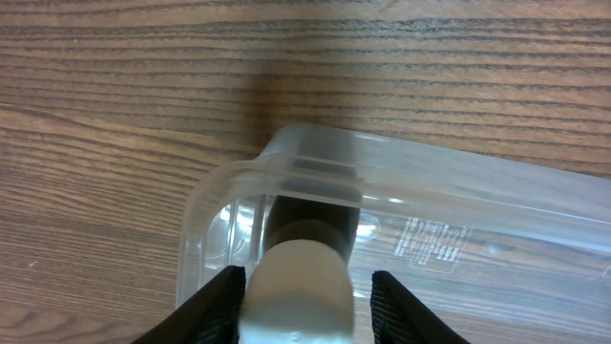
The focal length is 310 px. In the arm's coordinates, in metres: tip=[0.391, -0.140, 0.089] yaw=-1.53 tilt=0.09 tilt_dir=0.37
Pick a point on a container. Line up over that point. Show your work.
Container: at (484, 227)
Going straight down, the gripper lands at: (310, 176)
Error right in the picture ~ 0.108 m
Error up in the picture ~ -0.034 m
Picture right, in the arm's axes = (cos(yaw), sin(yaw)) = (cos(-1.53), sin(-1.53)) = (0.041, -0.999)
Picture up, in the arm's axes = (-sin(yaw), cos(yaw)) = (0.999, 0.041)
Move = error right * picture right + error up * picture up = 0.108 * (0.041, -0.999) + (-0.034) * (0.999, 0.041) = (-0.030, -0.109) m
New position = tip + move = (0.391, -0.140) + (-0.030, -0.109) = (0.361, -0.249) m
Length of the move = sqrt((-0.030)**2 + (-0.109)**2) = 0.113 m
Lined up to begin with (within 0.02 m)? 0.113 >= 0.02, so no
